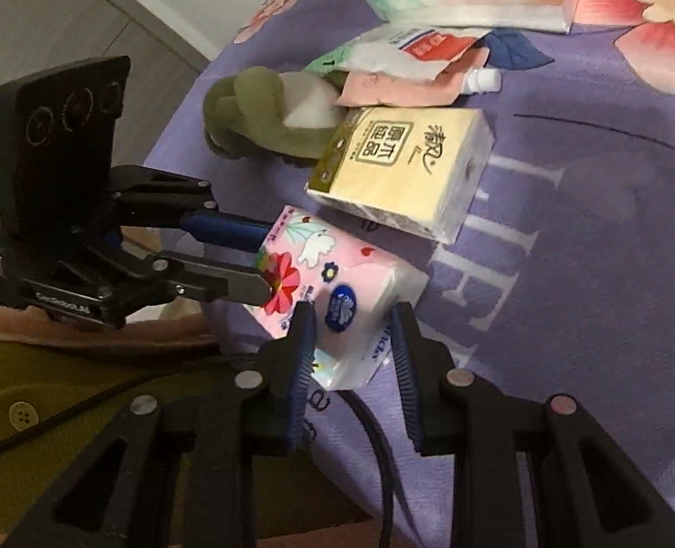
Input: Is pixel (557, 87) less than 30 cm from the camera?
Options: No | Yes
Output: Yes
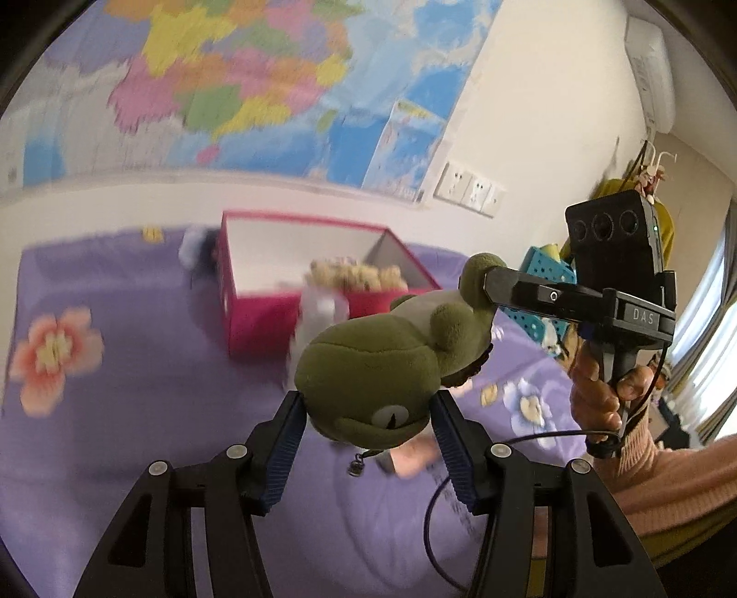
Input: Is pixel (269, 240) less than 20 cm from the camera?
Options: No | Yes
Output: No
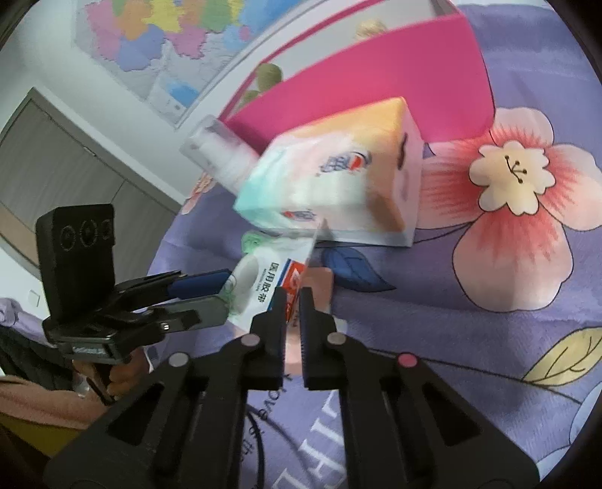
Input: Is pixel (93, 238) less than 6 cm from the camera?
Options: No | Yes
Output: No
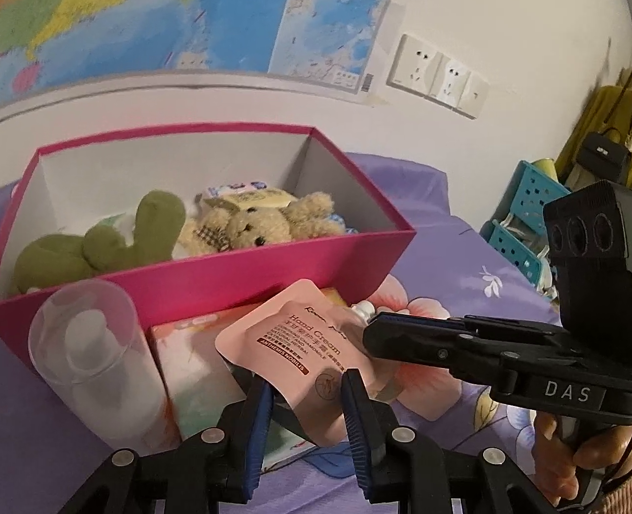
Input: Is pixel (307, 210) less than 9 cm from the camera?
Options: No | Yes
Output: No
